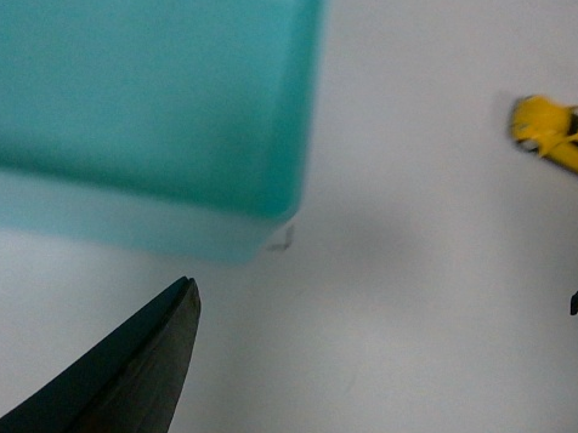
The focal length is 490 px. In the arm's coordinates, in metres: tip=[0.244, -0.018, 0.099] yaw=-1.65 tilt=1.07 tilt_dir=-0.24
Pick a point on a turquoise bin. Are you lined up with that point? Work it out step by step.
Turquoise bin: pixel (137, 63)
Spot straight below the gripper: (253, 388)
Gap right in the image ≈ -0.101 m
Gap up in the image ≈ 0.199 m
Image right, in the arm's axes = (cos(yaw), sin(yaw)) = (cos(-1.65), sin(-1.65)) = (-0.079, -0.997)
Image up, in the arm's axes = (-sin(yaw), cos(yaw)) = (0.997, -0.079)
Move = gap right × image right + gap up × image up = -0.101 × (-0.079, -0.997) + 0.199 × (0.997, -0.079) = (0.206, 0.085) m
Goal = tip + move = (0.244, -0.018) + (0.206, 0.085) = (0.450, 0.067) m
Distance to move = √(0.206² + 0.085²) = 0.223 m
Lined up (within 0.02 m)? 0.223 ≥ 0.02, so no
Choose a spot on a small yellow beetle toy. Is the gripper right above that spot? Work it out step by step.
Small yellow beetle toy: pixel (571, 140)
Spot straight below the gripper: (253, 388)
Gap right in the image ≈ 0.219 m
Gap up in the image ≈ 0.182 m
Image right, in the arm's axes = (cos(yaw), sin(yaw)) = (cos(-1.65), sin(-1.65)) = (-0.079, -0.997)
Image up, in the arm's axes = (-sin(yaw), cos(yaw)) = (0.997, -0.079)
Move = gap right × image right + gap up × image up = 0.219 × (-0.079, -0.997) + 0.182 × (0.997, -0.079) = (0.164, -0.233) m
Goal = tip + move = (0.244, -0.018) + (0.164, -0.233) = (0.408, -0.251) m
Distance to move = √(0.164² + (-0.233)²) = 0.285 m
Lined up (within 0.02 m)? 0.285 ≥ 0.02, so no
